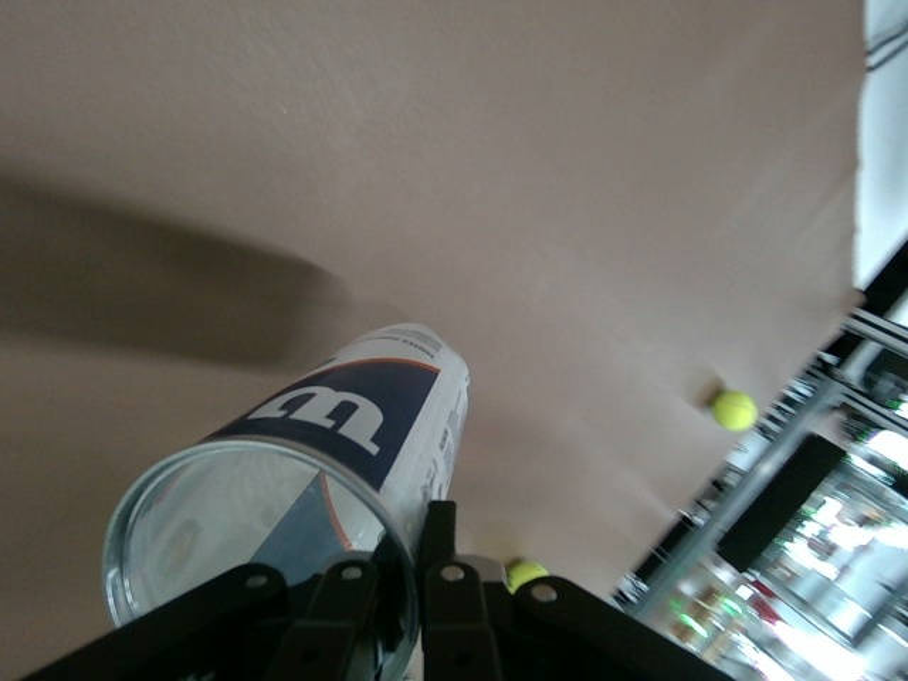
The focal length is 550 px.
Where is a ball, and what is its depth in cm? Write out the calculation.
Position in the image: (735, 412)
Opposite edges: (719, 395), (750, 426)
Size in the image = √((750 − 719)² + (426 − 395)²) = 44 px
Physical size ≈ 7.3 cm
Distance = focal length × physical size / size in the image = 550 × 7.3 / 44 = 91.2 cm
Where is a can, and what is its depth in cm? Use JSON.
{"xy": [335, 467], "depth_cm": 12.4}
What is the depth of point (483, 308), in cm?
44.0
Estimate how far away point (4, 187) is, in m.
0.220
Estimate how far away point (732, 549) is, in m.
1.750
